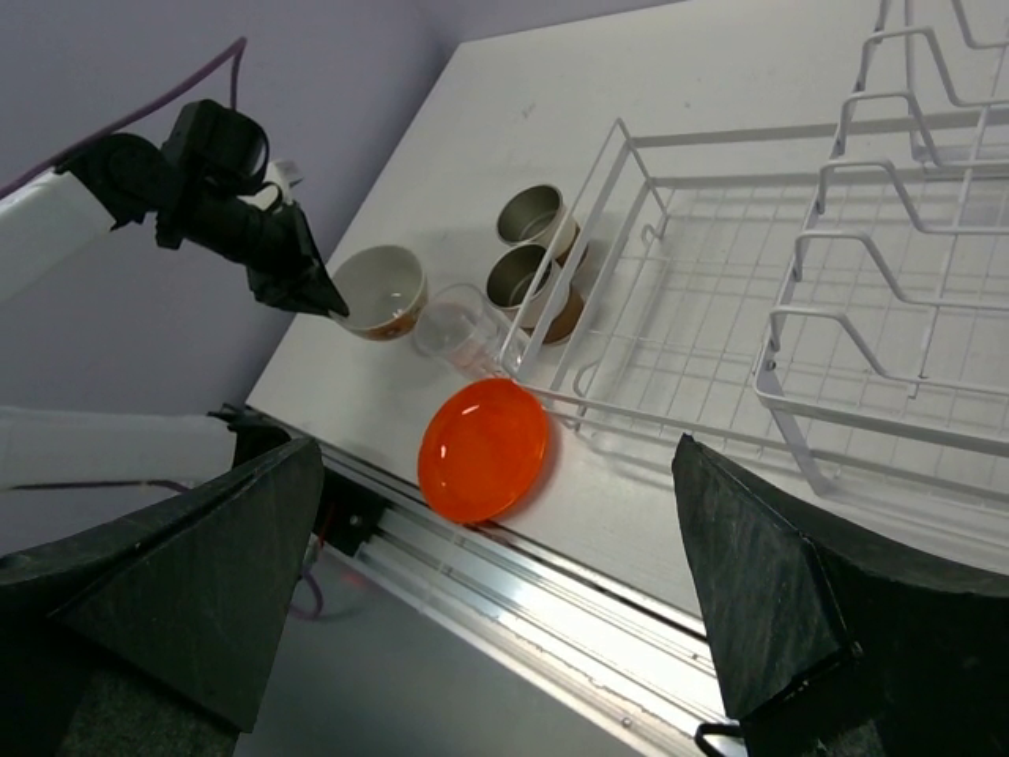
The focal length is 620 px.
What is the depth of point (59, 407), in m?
0.756
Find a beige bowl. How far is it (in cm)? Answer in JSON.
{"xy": [380, 283], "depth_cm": 73.0}
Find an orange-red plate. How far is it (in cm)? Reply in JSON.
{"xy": [484, 440], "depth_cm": 63.3}
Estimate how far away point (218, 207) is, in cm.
55.0
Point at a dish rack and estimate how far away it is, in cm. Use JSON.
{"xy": [699, 331], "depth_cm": 56.9}
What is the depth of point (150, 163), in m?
0.494
